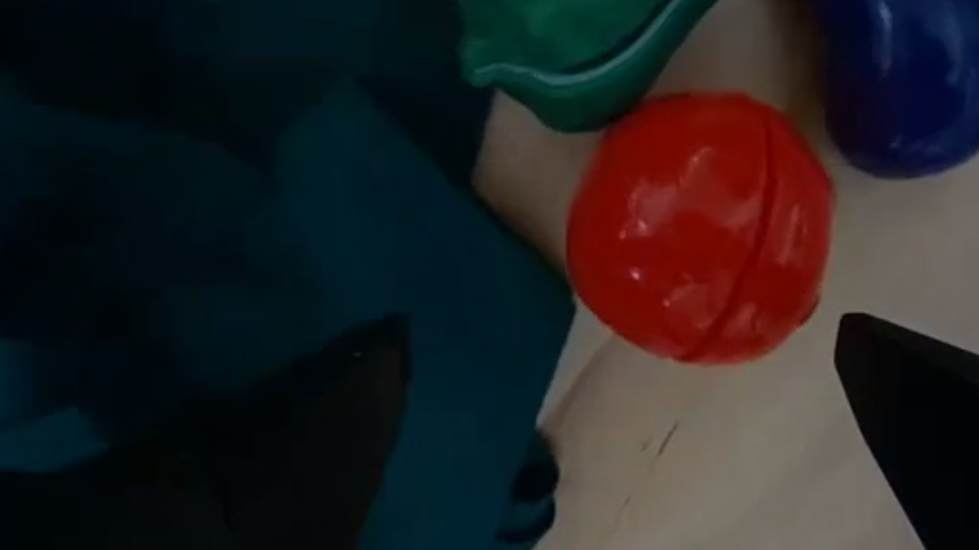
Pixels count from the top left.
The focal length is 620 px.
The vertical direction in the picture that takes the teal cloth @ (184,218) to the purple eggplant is up.
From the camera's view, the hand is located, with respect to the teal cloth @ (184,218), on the right.
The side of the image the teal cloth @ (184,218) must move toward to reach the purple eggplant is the right.
